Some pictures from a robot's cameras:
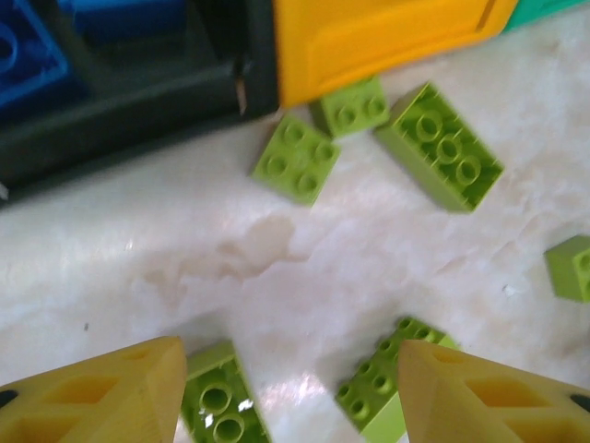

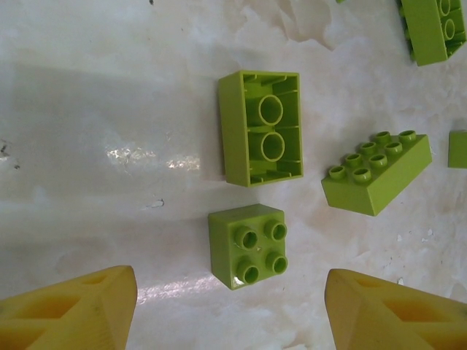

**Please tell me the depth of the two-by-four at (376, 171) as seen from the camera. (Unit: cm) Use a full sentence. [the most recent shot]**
Relative to the camera, the two-by-four at (376, 171) sits at a depth of 15.8 centimeters.

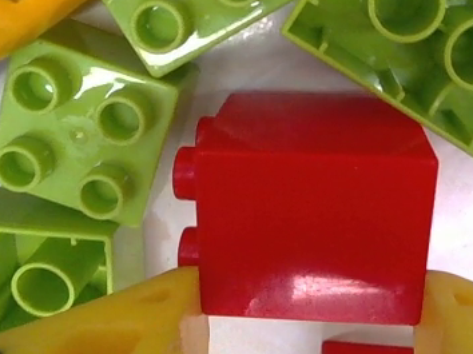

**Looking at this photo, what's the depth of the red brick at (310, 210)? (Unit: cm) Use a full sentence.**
The distance from the camera to the red brick at (310, 210) is 8.4 centimeters.

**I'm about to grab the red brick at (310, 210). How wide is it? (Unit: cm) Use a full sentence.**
Edge to edge, the red brick at (310, 210) spans 3.8 centimeters.

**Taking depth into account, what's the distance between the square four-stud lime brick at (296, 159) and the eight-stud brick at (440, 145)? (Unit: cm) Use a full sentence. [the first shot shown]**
Taking depth into account, the square four-stud lime brick at (296, 159) and the eight-stud brick at (440, 145) are 7.5 centimeters apart.

